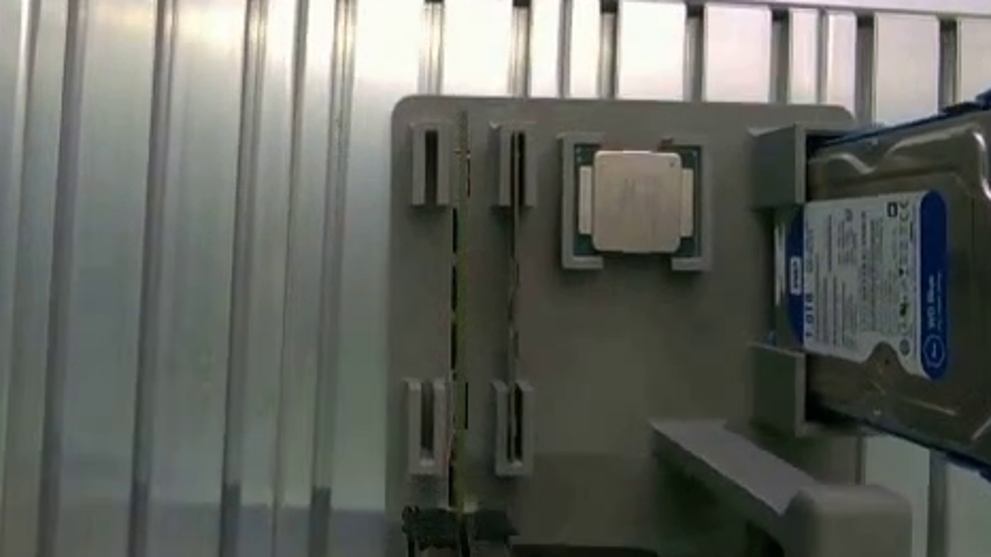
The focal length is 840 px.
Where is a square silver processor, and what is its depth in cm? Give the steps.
Location: (639, 213)
Opposite edges: (640, 152), (640, 251)
Apparent size = 251 - 152 = 99 px
True size ≈ 4.3 cm
Distance = focal length * true size / apparent size = 840 * 4.3 / 99 = 36.5 cm
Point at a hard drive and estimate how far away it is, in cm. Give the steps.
Location: (941, 296)
Opposite edges: (936, 117), (936, 447)
Apparent size = 447 - 117 = 330 px
True size ≈ 10.2 cm
Distance = focal length * true size / apparent size = 840 * 10.2 / 330 = 26.0 cm
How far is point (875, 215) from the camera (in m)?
0.290
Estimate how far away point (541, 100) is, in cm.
37.2
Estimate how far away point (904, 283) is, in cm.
27.3
